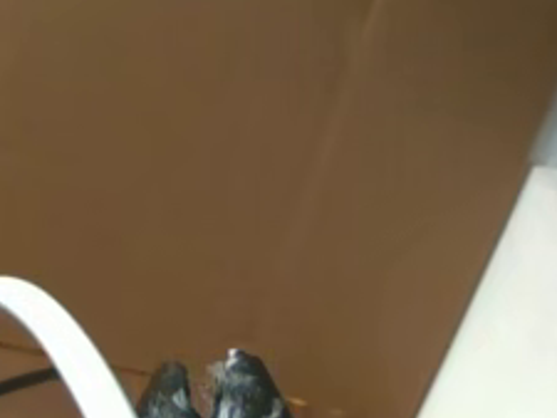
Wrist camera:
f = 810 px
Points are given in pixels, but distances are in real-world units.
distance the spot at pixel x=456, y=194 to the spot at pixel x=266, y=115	226 mm
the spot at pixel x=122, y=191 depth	832 mm
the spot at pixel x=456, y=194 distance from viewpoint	881 mm
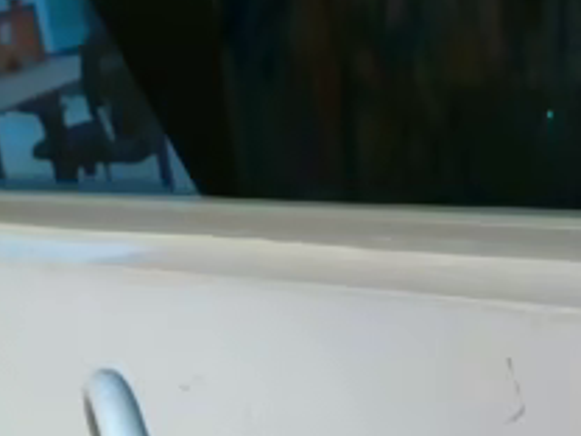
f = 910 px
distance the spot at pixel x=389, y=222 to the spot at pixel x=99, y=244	186 mm
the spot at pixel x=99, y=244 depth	560 mm
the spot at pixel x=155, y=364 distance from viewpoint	559 mm
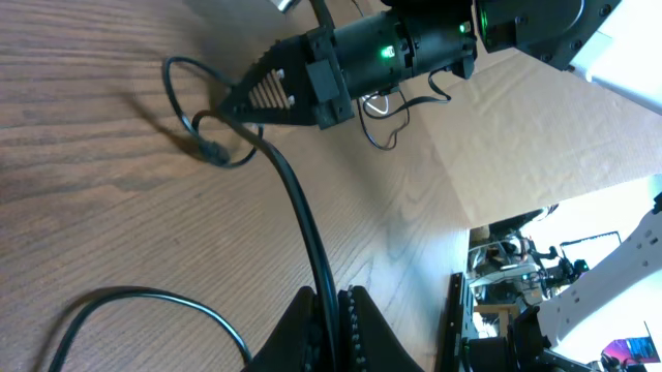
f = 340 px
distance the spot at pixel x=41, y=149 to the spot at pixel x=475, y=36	283 mm
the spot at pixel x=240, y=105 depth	269 mm
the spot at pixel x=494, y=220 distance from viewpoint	985 mm
